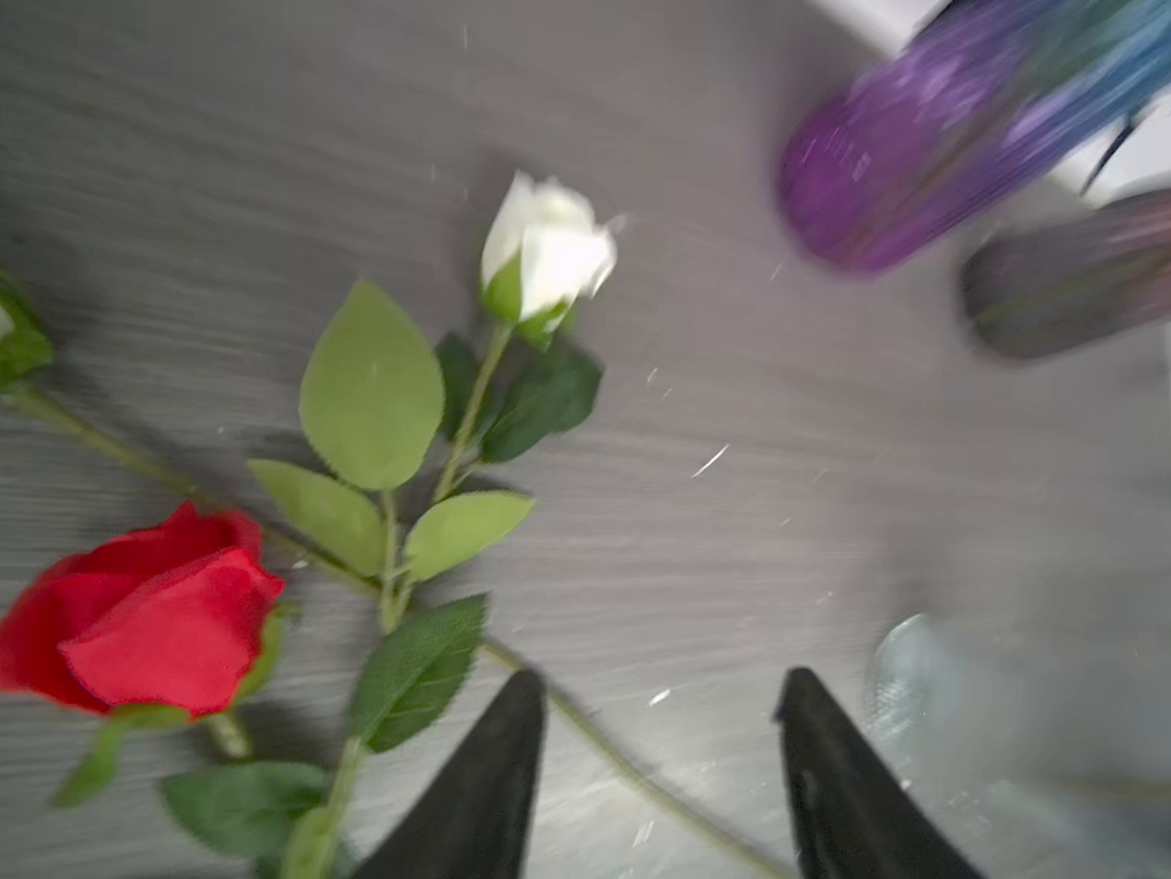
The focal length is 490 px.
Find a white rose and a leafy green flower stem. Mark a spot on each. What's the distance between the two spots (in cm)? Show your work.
White rose: at (544, 233), depth ≈ 19.8 cm
Leafy green flower stem: at (500, 337), depth ≈ 21.5 cm
Difference across the image ≈ 4.3 cm
Depth difference = 21.5 - 19.8 = 1.7 cm
Distance = √(difference across the image² + depth difference²) = √(4.3² + 1.7²) = 4.6 cm
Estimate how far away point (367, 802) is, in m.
0.190
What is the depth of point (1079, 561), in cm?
45.1
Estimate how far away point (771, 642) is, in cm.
28.3
